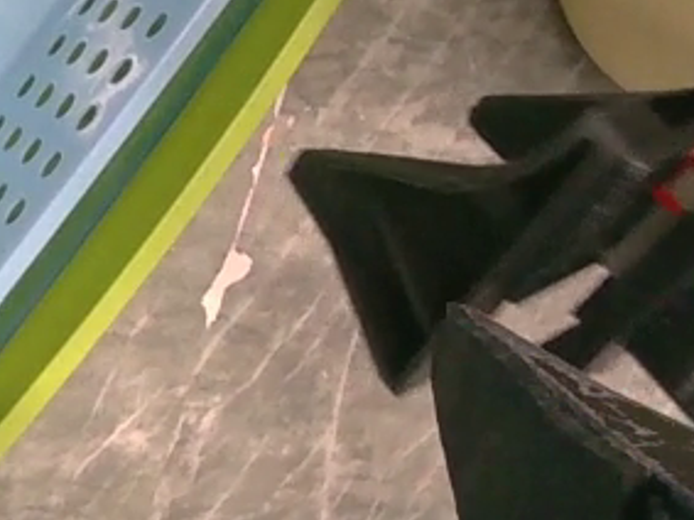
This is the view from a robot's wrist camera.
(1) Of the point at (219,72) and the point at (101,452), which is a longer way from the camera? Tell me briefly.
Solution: the point at (101,452)
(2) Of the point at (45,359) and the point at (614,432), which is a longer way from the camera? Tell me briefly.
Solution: the point at (45,359)
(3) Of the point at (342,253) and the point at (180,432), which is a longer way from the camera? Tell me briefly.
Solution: the point at (180,432)
